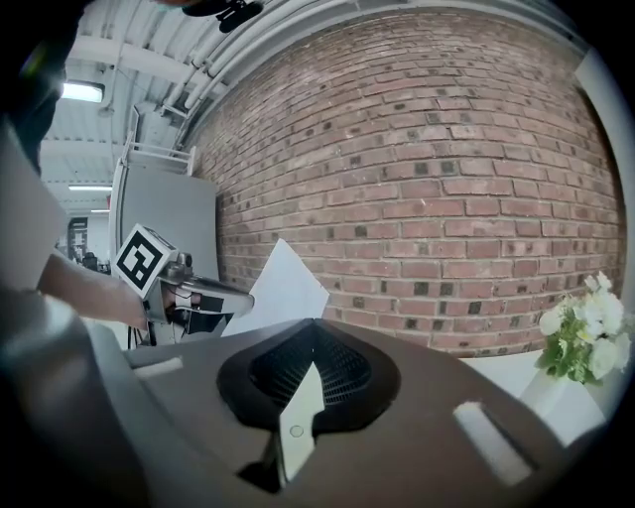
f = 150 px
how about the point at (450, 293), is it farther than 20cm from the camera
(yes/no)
yes
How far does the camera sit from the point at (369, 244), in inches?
The depth is 17.8in.
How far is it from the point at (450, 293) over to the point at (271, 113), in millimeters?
Around 1088mm, point to point.
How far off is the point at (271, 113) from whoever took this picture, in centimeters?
Close to 60.8cm.
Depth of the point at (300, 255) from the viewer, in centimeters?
Maybe 58.0cm.
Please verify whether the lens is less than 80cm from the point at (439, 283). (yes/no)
yes
